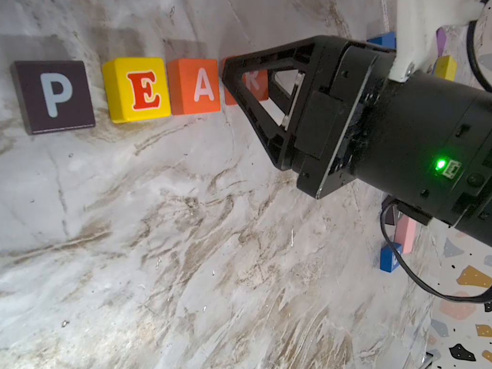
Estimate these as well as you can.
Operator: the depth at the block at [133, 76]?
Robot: 16 cm
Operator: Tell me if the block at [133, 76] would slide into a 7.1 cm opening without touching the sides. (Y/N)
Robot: Y
